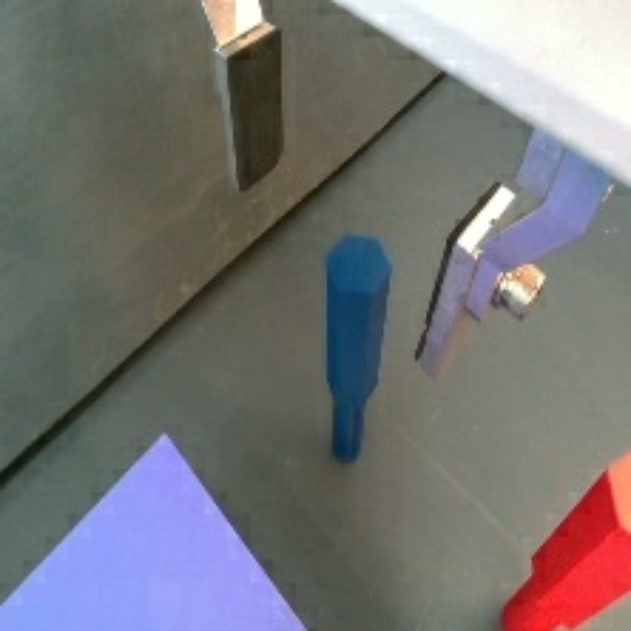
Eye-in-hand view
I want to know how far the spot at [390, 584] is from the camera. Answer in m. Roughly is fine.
0.20 metres or so.

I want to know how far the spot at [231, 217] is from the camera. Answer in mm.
It's 286 millimetres away.

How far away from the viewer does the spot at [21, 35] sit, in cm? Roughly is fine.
About 23 centimetres from the camera.

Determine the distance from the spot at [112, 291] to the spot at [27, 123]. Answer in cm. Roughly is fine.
Approximately 7 centimetres.

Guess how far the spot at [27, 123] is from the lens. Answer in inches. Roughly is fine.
It's 9 inches away.

